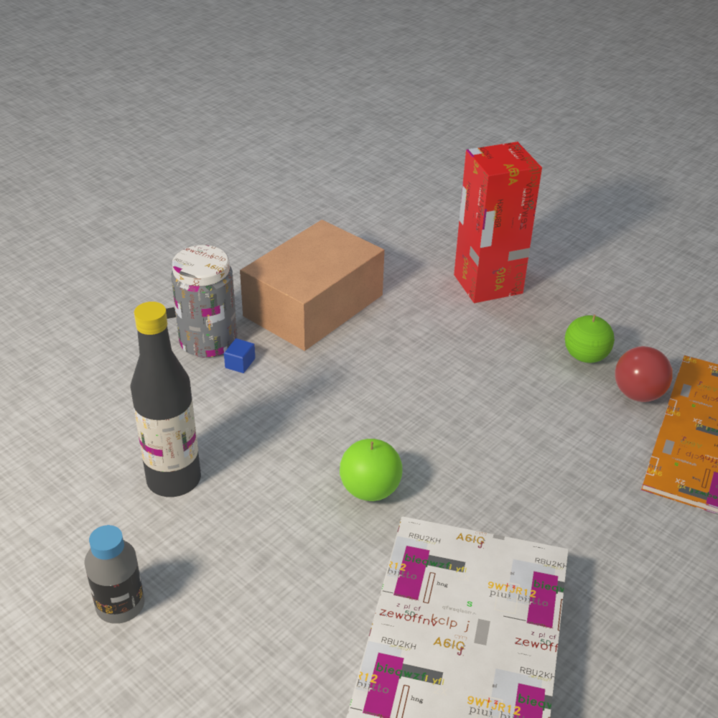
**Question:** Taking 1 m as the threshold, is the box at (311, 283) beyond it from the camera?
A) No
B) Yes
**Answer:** B)

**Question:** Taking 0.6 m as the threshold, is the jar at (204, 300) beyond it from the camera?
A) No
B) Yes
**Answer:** B)

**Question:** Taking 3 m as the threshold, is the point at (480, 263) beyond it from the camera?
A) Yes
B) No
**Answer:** B)

